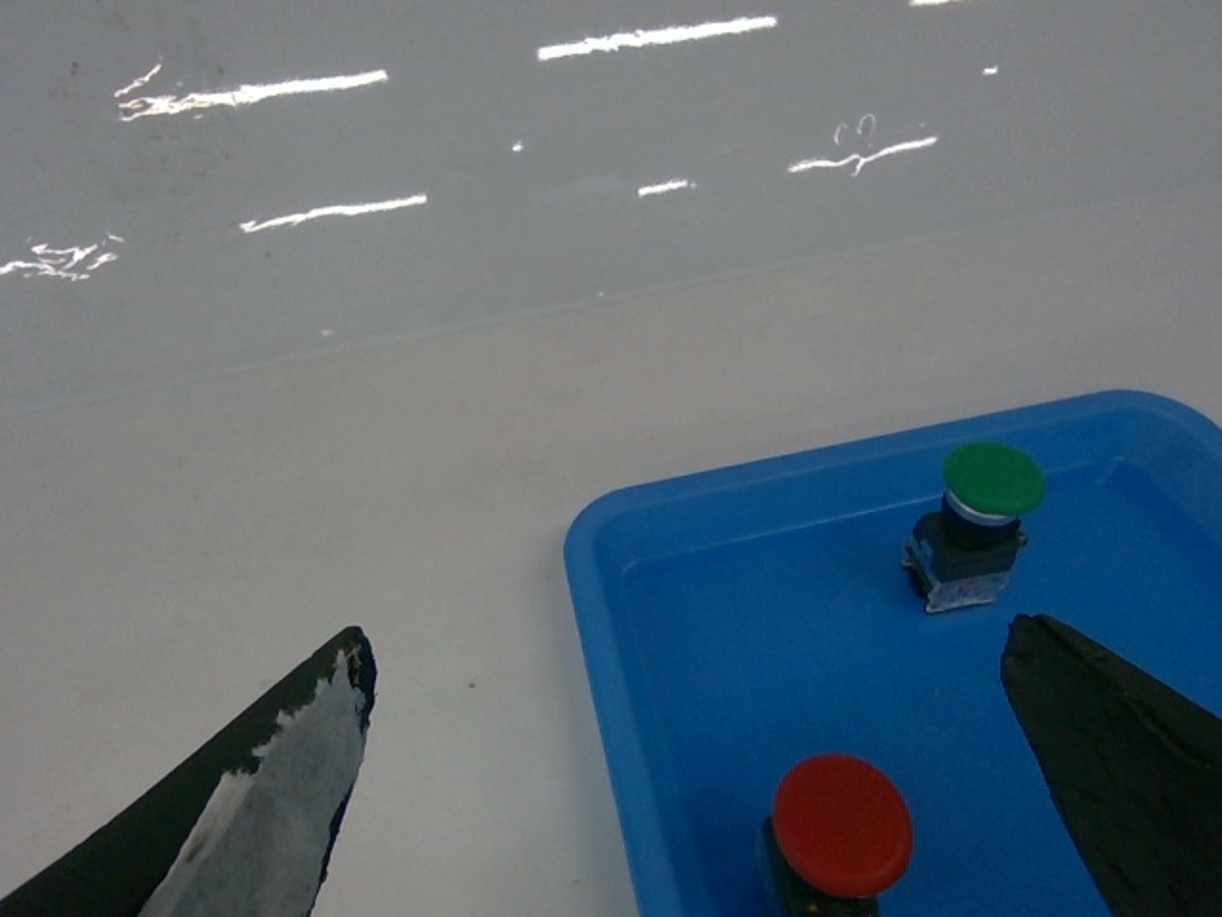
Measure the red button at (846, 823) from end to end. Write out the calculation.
True span ≈ 3.7 cm
Endpoints: (798, 872), (889, 780)
Span in pixels = √((889 − 798)² + (872 − 780)²) = 129 px
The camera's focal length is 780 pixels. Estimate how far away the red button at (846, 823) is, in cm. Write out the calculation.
Distance from the camera = focal length × true span / span in pixels = 780 × 3.7 / 129 = 22.4 cm
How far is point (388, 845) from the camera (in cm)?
29.2
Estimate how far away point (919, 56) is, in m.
0.529
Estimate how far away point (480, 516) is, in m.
0.404
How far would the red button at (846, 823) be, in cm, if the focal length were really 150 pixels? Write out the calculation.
Distance from the camera = focal length × true span / span in pixels = 150 × 3.7 / 129 = 4.3 cm
